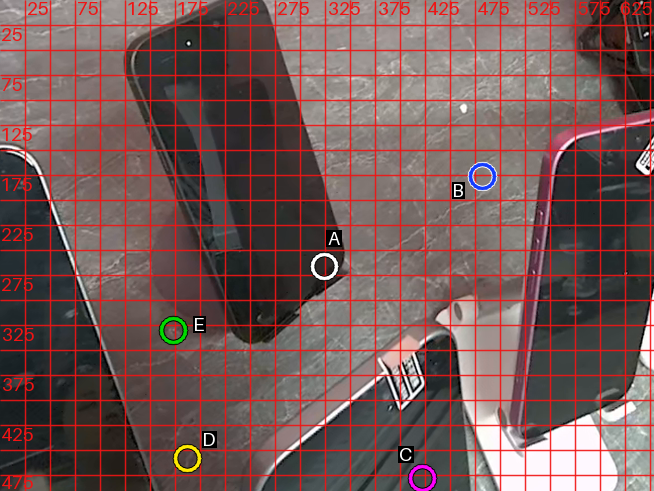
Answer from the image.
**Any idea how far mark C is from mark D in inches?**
6.3 inches

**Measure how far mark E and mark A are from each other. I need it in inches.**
3.3 inches

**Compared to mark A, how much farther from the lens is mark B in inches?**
3.5 inches

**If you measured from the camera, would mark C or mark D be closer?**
mark C

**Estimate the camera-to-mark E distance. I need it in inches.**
14.8 inches

